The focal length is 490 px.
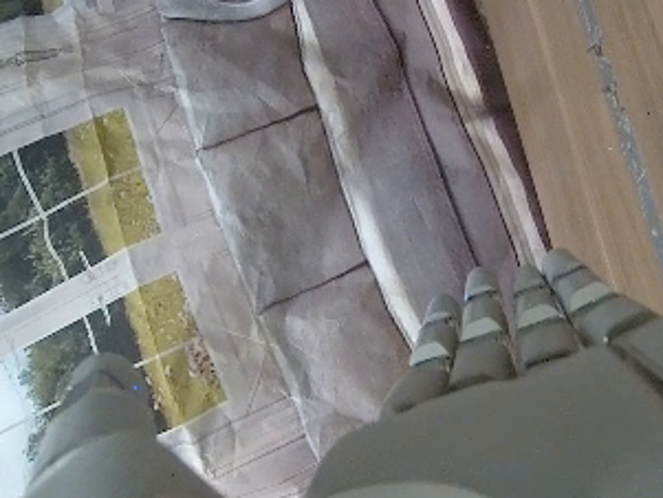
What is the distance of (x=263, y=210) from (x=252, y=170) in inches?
1.70

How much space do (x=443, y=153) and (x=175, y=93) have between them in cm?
32.6

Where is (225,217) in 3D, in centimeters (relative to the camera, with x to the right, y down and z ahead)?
(-11.3, -3.2, 58.4)

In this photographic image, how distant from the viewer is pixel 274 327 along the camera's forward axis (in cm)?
59.8

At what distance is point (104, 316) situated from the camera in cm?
59.9

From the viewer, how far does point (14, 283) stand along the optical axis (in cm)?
63.1

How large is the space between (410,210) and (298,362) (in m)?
0.214

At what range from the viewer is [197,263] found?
0.579 meters

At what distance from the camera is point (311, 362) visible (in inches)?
23.27

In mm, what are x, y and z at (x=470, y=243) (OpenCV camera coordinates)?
(169, -6, 570)

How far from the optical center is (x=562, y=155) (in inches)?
15.34

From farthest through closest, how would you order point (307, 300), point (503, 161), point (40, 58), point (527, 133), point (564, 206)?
point (40, 58) > point (307, 300) > point (503, 161) > point (527, 133) > point (564, 206)

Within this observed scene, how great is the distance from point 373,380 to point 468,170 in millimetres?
252

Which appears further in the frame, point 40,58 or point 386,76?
point 40,58

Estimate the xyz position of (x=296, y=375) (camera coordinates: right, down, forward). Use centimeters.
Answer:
(-3.8, 13.9, 59.2)

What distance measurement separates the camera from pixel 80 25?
696mm

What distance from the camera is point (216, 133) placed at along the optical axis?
23.87 inches

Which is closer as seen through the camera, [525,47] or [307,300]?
[525,47]

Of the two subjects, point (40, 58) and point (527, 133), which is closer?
point (527, 133)

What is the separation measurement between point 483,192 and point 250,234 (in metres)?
0.275

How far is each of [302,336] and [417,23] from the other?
0.377m

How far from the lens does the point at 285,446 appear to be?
583mm

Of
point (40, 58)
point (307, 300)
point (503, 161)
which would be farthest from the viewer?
point (40, 58)
